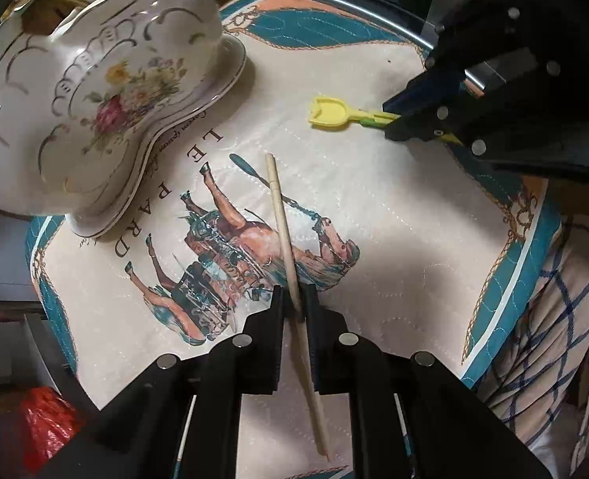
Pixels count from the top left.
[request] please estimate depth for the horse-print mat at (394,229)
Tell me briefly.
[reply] 12.7 cm from the camera.
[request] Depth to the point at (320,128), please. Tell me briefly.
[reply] It's 13.9 cm away.
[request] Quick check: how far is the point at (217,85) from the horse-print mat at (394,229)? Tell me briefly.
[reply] I get 13.8 cm.
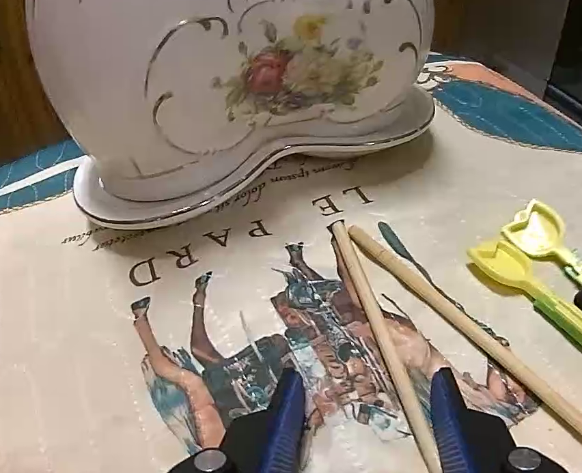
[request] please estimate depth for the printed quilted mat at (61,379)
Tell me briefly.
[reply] 13.2 cm from the camera.
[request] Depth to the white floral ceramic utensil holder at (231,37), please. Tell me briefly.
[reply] It's 13.0 cm away.
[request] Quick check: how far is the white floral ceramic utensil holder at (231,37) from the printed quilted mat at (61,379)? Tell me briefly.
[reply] I get 13.2 cm.
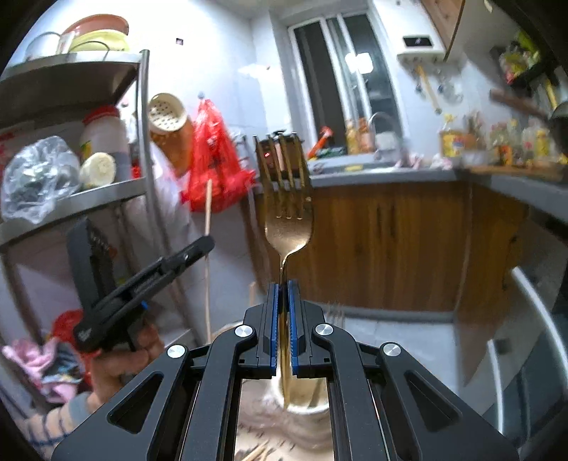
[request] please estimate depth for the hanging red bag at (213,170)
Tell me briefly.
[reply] 95.9 cm from the camera.
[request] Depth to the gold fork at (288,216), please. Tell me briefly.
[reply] It's 14.0 cm away.
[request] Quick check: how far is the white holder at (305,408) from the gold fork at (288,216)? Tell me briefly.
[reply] I get 18.0 cm.
